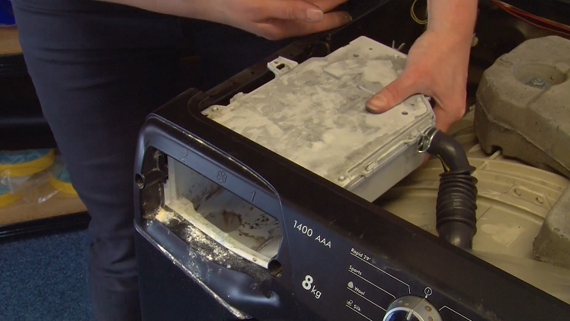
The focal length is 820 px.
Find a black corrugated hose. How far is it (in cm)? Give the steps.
Location: (455, 191)
Edges: (444, 133), (462, 248)
Size in the image = sqrt((462 - 444)^2 + (248 - 133)^2) = 116 px
Physical size ≈ 12.7 cm
Distance = focal length * physical size / size in the image = 820 * 12.7 / 116 = 89.8 cm
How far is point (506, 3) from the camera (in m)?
1.216
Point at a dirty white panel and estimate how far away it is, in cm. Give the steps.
Location: (334, 117)
Edges: (206, 110), (430, 126)
Size in the image = sqrt((430 - 206)^2 + (126 - 110)^2) = 225 px
Physical size ≈ 25.3 cm
Distance = focal length * physical size / size in the image = 820 * 25.3 / 225 = 92.2 cm
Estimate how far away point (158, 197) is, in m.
0.953
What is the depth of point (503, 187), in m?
0.985
